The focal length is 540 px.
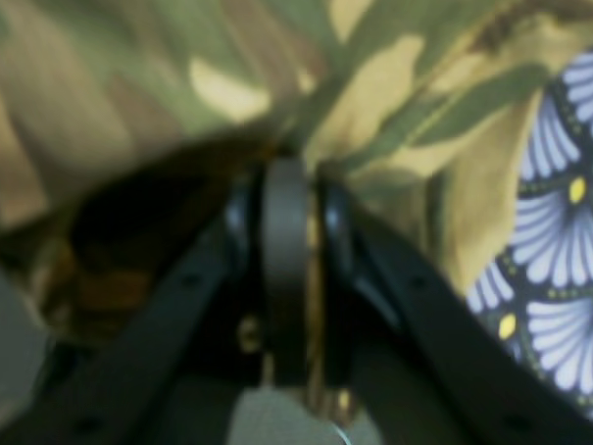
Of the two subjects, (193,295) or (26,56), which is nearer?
(193,295)

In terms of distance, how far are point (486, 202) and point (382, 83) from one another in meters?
0.04

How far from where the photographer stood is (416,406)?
72 mm

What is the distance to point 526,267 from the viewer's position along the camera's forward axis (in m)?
0.14

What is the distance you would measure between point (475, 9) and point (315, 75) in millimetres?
36

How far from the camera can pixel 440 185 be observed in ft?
0.42

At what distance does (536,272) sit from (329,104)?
0.239 ft

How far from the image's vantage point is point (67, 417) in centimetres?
5.9

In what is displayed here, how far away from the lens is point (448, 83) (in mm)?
111

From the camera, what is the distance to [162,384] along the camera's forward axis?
0.06m

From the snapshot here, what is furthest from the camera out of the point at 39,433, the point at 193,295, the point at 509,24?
the point at 509,24

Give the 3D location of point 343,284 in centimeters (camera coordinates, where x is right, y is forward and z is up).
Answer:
(0.8, 9.0, -1.1)

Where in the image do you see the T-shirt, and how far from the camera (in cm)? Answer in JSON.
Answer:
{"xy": [120, 34], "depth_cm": 11.5}

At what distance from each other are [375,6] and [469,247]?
60 millimetres

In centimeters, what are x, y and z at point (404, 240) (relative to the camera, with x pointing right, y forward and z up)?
(1.9, 9.4, -0.3)

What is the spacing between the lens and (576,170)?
137 millimetres

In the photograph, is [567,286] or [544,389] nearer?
[544,389]

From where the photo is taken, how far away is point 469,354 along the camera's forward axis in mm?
68
